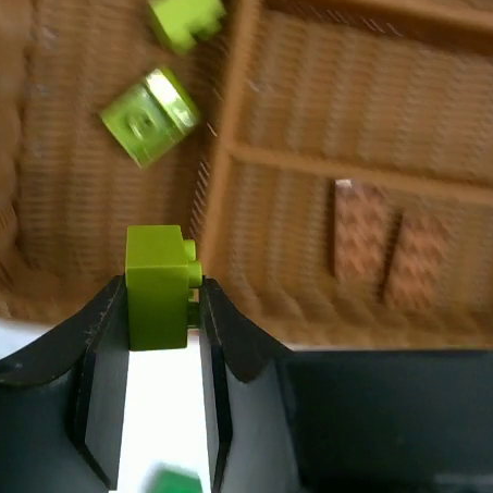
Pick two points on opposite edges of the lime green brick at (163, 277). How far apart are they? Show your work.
Physical span: about 4.3 cm
Edges: (163, 225), (163, 348)
Apparent span = 348 - 225 = 123 px
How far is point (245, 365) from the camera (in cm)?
7.3
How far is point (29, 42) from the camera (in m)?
0.236
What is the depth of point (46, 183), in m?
0.258
